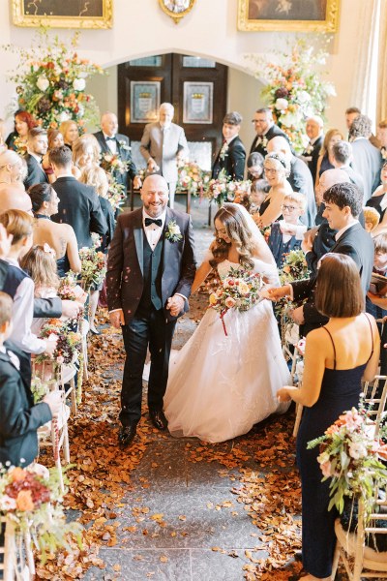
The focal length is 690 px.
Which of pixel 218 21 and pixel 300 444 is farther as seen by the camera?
pixel 218 21

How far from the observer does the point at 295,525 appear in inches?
155

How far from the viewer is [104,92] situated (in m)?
13.5

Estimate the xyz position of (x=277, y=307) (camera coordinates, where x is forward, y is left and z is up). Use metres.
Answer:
(5.35, -0.65, -0.13)

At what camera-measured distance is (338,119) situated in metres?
10.3

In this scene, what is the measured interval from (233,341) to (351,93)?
20.7 feet

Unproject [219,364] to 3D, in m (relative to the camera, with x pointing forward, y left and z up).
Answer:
(4.89, -0.18, -0.52)

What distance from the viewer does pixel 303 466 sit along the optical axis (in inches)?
129

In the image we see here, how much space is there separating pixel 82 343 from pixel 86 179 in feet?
5.65

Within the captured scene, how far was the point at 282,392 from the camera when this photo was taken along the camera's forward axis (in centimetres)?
324

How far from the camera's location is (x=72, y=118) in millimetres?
9547

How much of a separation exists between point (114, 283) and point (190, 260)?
545 millimetres

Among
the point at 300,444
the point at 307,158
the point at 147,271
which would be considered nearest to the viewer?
the point at 300,444

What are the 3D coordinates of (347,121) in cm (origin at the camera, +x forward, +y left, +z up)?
(894, -199, 218)

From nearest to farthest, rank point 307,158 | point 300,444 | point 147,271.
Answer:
point 300,444 → point 147,271 → point 307,158

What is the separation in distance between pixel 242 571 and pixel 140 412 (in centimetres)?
160

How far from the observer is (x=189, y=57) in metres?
13.1

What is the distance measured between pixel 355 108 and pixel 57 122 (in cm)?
396

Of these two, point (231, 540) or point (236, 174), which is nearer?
point (231, 540)

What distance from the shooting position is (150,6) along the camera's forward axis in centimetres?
1000

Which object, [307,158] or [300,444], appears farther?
[307,158]

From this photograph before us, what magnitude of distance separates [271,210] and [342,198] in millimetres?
2476

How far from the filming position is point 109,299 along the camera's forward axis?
15.4 feet
